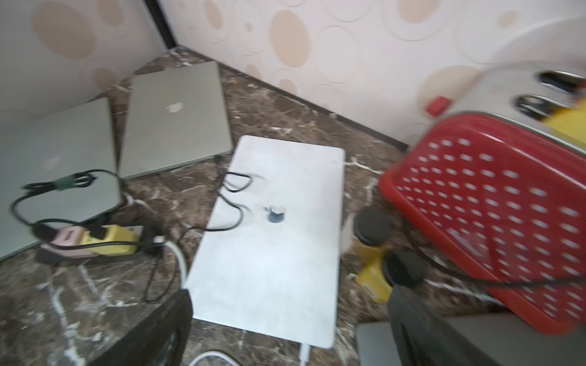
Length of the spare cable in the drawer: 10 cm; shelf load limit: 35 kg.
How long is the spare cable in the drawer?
The spare cable in the drawer is 10 cm long.
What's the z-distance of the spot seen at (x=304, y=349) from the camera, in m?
0.262 m
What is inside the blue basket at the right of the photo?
The basket at the right is red, not blue, and its contents can't be made out clearly from this view.
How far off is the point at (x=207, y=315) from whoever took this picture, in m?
0.267 m
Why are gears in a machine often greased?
Grease reduces friction and wear between the gear teeth as they turn.
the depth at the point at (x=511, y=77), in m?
0.245 m
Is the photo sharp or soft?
The photo is rather soft and blurry, with little fine detail.
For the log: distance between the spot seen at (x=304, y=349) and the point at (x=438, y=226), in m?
0.244 m
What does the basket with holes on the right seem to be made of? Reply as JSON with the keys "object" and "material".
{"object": "basket", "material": "plastic"}
